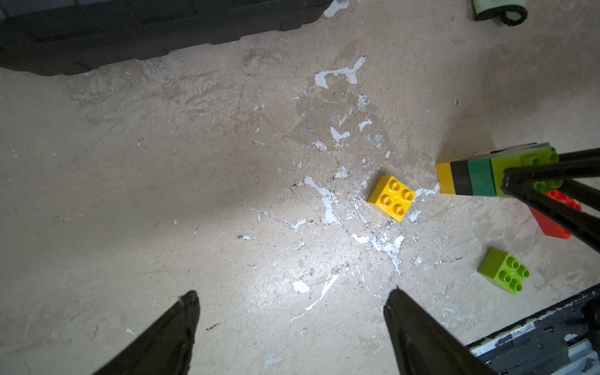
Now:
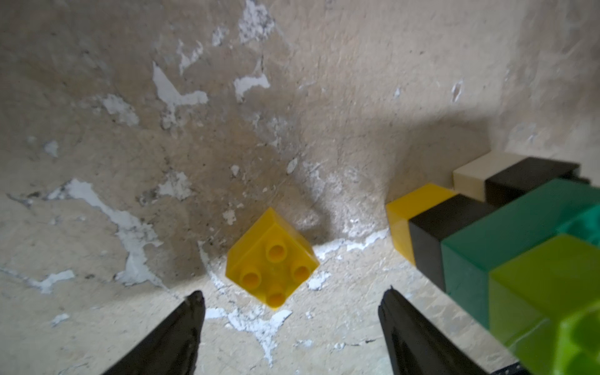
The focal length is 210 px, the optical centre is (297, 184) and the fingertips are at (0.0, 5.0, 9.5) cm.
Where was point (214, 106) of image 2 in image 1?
[352, 136]
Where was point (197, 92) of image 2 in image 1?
[345, 132]
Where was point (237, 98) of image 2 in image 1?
[360, 130]
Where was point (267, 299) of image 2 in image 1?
[396, 213]
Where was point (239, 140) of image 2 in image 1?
[363, 147]
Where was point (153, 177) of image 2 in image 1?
[333, 170]
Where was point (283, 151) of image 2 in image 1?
[383, 148]
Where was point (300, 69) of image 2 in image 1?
[383, 113]
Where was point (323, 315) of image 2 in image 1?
[423, 239]
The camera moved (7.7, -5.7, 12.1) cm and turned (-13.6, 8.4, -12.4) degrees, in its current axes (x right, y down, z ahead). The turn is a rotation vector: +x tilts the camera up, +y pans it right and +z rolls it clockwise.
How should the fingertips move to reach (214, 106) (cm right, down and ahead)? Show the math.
Match in image 1: (352, 136)
Lens distortion: small
With the camera's turn undone = (352, 136) rotated by (13.6, -8.4, 12.4) degrees = (338, 93)
Disparity in x = 338 - 214 = 124 px
Pixels from centre = 338 - 297 = 41 px
Depth = (focal length × move right - pixels from centre × move ahead) / disparity = (210 × 7.7 - 41 × 12.1) / 124 = (1617 - 496.1) / 124 = 1120.9 / 124 = 9.0 cm
Right of the camera ≈ -3.6 cm
Down from the camera ≈ -3.1 cm
From the fingertips = (right, down, depth) - fingertips = (-3.6, -3.1, 9.0) - (0.0, 5.0, 9.5) = (-3.6, -8.1, -0.5) cm
Between the fingers? no
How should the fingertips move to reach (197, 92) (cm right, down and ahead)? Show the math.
Match in image 1: (345, 132)
Lens distortion: small
With the camera's turn undone = (345, 132) rotated by (13.6, -8.4, 12.4) degrees = (332, 87)
Disparity in x = 332 - 197 = 135 px
Pixels from centre = 332 - 297 = 35 px
Depth = (focal length × move right - pixels from centre × move ahead) / disparity = (210 × 7.7 - 35 × 12.1) / 135 = (1617 - 423.5) / 135 = 1193.5 / 135 = 8.8 cm
Right of the camera ≈ -4.3 cm
Down from the camera ≈ -3.6 cm
From the fingertips = (right, down, depth) - fingertips = (-4.3, -3.6, 8.8) - (0.0, 5.0, 9.5) = (-4.3, -8.6, -0.7) cm
Between the fingers? no
